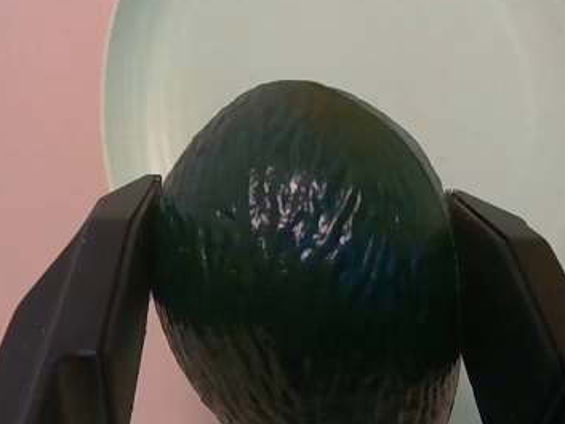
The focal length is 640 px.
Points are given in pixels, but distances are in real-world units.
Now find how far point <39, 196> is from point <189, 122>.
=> 126mm
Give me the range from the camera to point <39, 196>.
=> 333mm
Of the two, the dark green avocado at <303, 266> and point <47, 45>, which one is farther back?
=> point <47, 45>
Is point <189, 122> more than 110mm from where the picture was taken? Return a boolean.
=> true
